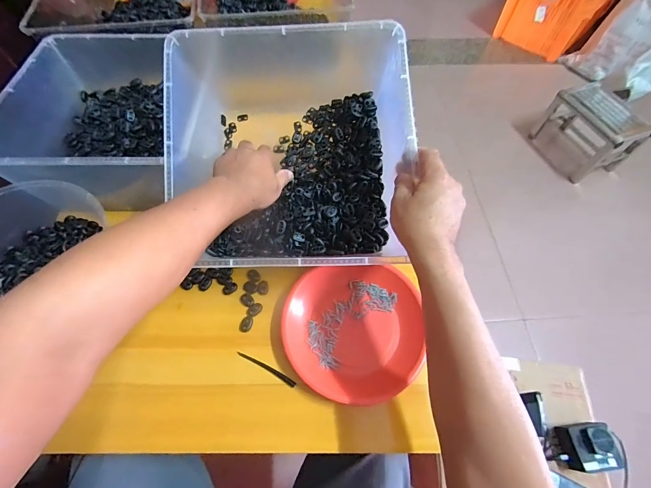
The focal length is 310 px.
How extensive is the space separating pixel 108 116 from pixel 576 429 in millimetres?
1045

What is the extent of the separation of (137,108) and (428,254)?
22.02 inches

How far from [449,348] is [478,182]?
40.54 inches

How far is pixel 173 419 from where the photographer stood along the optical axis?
0.396m

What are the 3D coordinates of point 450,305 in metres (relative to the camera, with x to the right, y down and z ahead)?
(0.114, 0.056, 0.287)

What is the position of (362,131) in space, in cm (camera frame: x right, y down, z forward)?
(5.8, -17.7, 49.5)

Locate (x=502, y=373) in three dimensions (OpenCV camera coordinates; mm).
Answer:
(152, 112, 271)

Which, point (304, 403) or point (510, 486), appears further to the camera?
point (304, 403)

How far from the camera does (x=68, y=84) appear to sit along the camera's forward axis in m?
0.566

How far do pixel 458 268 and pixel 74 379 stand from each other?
314 mm

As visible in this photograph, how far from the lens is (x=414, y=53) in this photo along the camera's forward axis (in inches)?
67.86

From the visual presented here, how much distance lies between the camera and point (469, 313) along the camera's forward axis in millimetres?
282

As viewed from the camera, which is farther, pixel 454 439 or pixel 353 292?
pixel 353 292

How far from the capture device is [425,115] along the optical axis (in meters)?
1.336

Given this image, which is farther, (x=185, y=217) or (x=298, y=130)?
(x=298, y=130)

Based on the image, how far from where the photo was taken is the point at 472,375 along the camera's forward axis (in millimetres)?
267

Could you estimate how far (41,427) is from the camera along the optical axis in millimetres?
184

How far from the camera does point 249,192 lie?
39.2 cm

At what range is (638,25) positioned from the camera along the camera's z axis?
1.397 meters

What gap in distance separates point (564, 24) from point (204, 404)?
2.185 m

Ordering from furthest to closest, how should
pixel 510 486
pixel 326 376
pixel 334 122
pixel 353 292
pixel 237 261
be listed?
1. pixel 334 122
2. pixel 353 292
3. pixel 326 376
4. pixel 237 261
5. pixel 510 486

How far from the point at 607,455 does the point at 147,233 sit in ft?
2.678

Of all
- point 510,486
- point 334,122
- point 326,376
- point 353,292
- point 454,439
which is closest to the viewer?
point 510,486
